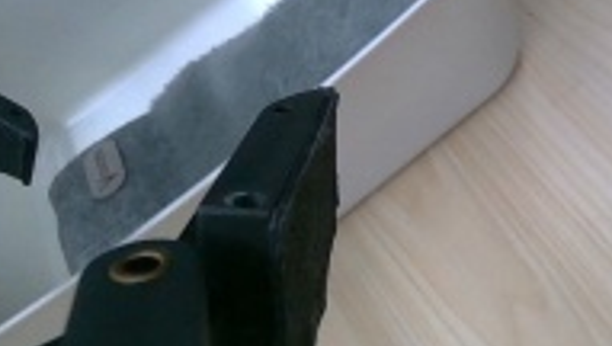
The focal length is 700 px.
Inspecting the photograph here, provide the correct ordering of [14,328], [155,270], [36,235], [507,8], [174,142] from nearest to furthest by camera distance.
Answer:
[155,270] < [14,328] < [507,8] < [174,142] < [36,235]

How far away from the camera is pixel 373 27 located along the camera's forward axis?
0.283 m

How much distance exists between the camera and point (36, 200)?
0.413 metres

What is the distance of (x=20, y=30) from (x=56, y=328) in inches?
7.67

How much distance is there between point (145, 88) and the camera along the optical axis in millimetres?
431

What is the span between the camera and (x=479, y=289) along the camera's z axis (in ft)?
0.939

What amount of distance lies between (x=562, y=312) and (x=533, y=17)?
0.476 feet

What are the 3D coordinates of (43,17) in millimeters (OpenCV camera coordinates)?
(-142, -86, 400)

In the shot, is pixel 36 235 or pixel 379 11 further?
pixel 36 235

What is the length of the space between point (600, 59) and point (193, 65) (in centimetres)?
18.7

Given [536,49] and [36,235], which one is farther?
[36,235]

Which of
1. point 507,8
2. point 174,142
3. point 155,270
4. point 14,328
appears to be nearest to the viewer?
point 155,270

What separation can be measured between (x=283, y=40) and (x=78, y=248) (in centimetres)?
11.7

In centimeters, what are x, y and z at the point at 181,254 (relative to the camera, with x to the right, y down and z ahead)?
(-1.2, 0.8, 7.3)

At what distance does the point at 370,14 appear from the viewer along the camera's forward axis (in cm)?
28.5

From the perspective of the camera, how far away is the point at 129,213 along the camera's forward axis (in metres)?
0.298

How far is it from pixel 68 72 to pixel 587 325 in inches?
12.44

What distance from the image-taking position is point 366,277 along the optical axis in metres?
0.314

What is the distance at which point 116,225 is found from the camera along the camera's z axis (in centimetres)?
29.6

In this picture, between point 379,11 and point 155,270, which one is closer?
point 155,270

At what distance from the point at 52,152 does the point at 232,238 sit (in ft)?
1.273

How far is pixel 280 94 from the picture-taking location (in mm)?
289

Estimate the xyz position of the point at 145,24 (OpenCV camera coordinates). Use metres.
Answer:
(-0.093, -0.089, 0.423)
